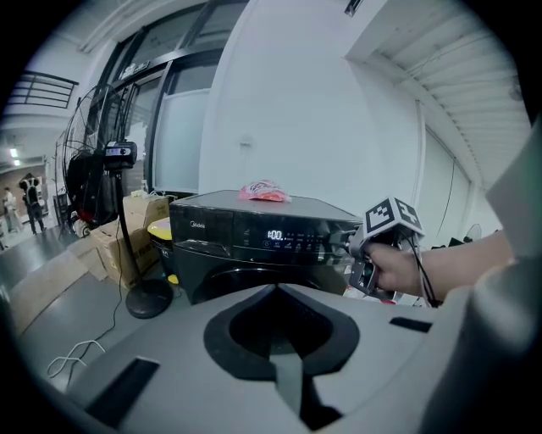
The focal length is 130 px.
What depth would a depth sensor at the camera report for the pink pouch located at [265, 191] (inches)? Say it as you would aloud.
Twenty inches
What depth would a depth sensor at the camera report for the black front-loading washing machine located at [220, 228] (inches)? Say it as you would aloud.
Twelve inches
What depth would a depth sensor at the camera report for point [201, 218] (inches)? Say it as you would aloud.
Twelve inches
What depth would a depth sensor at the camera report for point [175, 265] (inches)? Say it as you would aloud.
Thirty-three inches
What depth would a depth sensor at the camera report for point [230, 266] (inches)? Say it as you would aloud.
Thirteen inches
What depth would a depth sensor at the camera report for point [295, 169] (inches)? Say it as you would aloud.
Thirty-nine inches
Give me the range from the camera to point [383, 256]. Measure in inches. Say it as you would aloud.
Six inches
